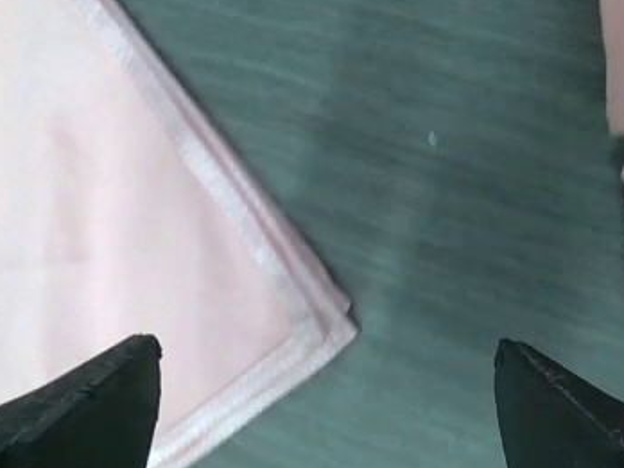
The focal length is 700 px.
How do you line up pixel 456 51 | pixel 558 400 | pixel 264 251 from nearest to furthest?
pixel 558 400, pixel 456 51, pixel 264 251

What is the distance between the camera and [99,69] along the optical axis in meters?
0.231

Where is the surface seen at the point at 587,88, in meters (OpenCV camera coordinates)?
(0.073, -0.039, 0.186)

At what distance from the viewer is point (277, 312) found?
219mm

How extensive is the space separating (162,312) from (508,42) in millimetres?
135

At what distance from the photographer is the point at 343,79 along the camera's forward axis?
0.207 metres

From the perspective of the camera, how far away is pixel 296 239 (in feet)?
0.708

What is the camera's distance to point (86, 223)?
0.238 m

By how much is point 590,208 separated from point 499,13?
58 millimetres

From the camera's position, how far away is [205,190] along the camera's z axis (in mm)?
223

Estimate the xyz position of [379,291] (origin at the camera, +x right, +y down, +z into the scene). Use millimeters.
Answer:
(20, 17, 210)

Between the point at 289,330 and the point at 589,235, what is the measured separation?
92 mm

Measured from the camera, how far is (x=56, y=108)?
237 millimetres

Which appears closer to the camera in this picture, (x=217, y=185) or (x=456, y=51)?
(x=456, y=51)

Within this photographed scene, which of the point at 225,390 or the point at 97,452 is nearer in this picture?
the point at 97,452

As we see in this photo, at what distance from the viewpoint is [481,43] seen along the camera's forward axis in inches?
7.62

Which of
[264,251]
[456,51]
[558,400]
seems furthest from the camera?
[264,251]

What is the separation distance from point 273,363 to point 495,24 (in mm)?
119

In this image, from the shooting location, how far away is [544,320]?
0.640ft

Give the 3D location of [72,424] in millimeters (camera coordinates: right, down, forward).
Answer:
(-36, 28, 104)

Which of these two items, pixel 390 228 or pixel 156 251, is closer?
pixel 390 228

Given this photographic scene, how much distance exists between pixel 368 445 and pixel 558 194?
95mm
